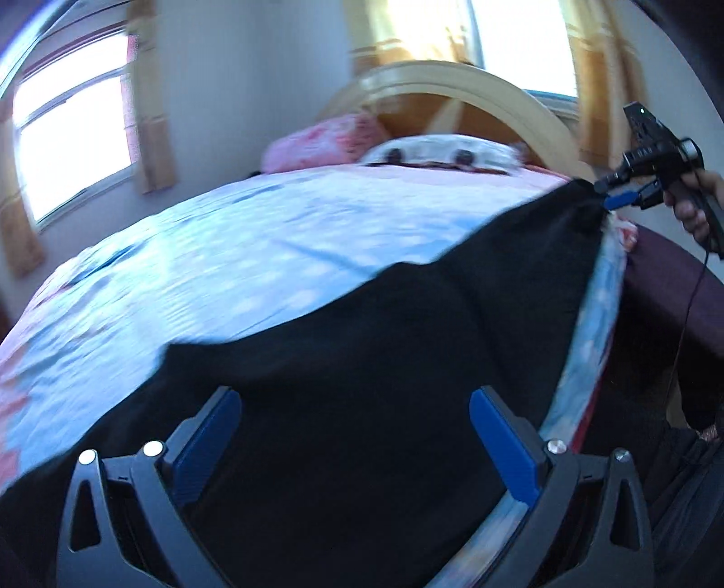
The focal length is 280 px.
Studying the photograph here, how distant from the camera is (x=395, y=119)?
1.20 meters

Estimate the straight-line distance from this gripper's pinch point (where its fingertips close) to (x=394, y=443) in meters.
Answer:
0.05

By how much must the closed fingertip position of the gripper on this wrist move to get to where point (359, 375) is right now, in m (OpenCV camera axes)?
(0.004, 0.008, 0.048)

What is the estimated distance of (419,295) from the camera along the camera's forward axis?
0.23 meters

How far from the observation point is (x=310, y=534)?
102 mm

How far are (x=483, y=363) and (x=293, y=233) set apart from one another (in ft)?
1.11

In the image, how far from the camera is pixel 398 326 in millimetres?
209

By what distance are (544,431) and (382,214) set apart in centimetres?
40.3

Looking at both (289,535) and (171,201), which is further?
(171,201)

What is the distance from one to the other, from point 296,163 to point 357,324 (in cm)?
122.7

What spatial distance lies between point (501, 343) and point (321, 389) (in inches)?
5.25

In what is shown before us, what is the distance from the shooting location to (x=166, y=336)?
0.764 feet

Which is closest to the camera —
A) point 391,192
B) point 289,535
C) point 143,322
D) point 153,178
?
point 289,535

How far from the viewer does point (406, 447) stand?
0.14 meters

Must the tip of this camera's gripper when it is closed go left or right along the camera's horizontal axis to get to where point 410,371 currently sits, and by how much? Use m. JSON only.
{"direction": "right", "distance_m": 0.037}

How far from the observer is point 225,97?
1.57 metres

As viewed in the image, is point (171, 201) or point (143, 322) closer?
point (143, 322)

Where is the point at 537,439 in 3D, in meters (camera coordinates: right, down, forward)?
(0.055, 0.039, 0.063)

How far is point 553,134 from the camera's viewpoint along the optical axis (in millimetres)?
703

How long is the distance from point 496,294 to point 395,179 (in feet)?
1.92

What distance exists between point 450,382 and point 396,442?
2.12 inches

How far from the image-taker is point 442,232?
0.35 metres

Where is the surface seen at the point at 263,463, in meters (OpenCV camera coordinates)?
(-0.052, 0.087, 0.134)

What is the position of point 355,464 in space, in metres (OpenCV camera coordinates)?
(0.000, 0.083, 0.132)

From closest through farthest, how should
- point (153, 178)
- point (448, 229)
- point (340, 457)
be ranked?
point (340, 457)
point (448, 229)
point (153, 178)

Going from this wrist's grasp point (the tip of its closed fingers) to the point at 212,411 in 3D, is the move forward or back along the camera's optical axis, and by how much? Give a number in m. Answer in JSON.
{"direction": "back", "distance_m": 0.046}

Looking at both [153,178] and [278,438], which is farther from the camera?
[153,178]
